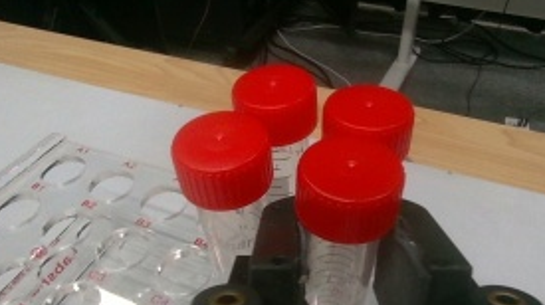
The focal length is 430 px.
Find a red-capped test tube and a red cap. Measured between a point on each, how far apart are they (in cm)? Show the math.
Red-capped test tube: pixel (349, 173), depth: about 7.1 cm
Red cap: pixel (220, 157), depth: about 8.6 cm
Difference across the image: about 2.4 cm
Depth difference = 8.6 - 7.1 = 1.5 cm
Straight-line distance = sqrt(difference across the image^2 + depth difference^2) = sqrt(2.4^2 + 1.5^2) = 2.8 cm
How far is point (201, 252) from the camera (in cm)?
14.2
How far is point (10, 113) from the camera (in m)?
0.323
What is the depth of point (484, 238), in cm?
23.5
